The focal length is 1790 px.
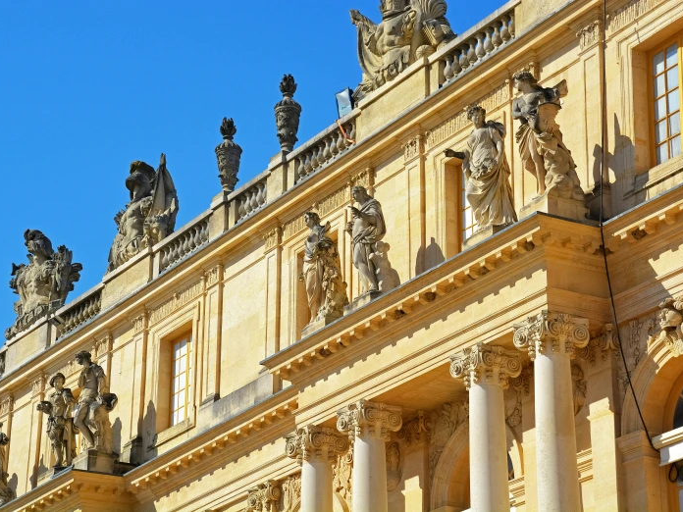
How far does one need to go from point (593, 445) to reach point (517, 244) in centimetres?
293

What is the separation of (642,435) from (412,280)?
4.39 metres

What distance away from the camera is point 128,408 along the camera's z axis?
1423 inches

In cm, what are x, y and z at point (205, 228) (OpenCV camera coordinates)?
(-270, -56, 3554)

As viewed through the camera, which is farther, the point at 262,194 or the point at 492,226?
the point at 262,194

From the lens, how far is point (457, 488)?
2754 cm

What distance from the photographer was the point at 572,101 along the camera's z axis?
87.2 feet

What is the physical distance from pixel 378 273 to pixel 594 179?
158 inches

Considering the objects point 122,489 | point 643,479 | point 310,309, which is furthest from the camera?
point 122,489

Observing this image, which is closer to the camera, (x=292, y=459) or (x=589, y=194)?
(x=589, y=194)

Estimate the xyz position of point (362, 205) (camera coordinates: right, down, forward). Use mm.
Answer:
(334, -801, 28358)

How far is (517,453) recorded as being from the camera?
26.2 m

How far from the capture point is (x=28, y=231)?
42.6m

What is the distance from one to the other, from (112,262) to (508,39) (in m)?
13.5

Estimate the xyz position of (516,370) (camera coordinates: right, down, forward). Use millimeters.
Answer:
(2475, 1615, 25288)

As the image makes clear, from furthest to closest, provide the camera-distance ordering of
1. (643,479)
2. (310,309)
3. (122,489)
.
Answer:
(122,489) → (310,309) → (643,479)

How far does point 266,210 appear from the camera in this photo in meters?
33.1

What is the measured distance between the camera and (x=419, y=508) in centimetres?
2781

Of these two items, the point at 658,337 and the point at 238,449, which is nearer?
the point at 658,337

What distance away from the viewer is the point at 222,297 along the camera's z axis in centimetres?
3429

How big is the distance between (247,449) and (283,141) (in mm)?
5870

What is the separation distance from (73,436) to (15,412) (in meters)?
4.41

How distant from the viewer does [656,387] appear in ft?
78.6
